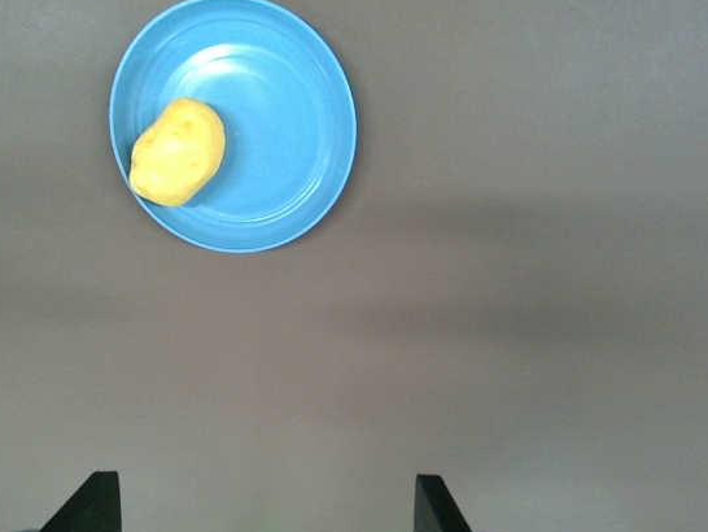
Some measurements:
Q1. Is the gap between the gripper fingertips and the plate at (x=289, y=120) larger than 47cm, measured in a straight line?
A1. No

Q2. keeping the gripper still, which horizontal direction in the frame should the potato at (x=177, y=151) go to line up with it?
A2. right

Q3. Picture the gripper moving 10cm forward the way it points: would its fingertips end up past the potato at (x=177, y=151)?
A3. No

